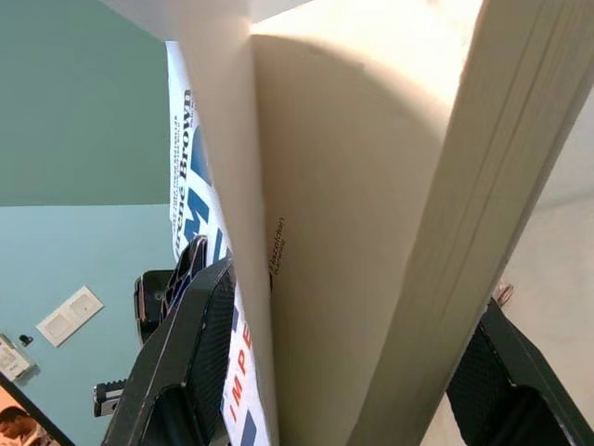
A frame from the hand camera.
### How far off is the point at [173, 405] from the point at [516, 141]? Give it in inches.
2.8 inches

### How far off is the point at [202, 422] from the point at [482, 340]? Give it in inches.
2.3 inches

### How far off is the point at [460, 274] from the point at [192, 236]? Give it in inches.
5.9 inches

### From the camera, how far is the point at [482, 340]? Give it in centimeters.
7.6 centimeters

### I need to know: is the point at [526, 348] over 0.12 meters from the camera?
No

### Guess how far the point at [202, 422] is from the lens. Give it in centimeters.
7.3 centimeters

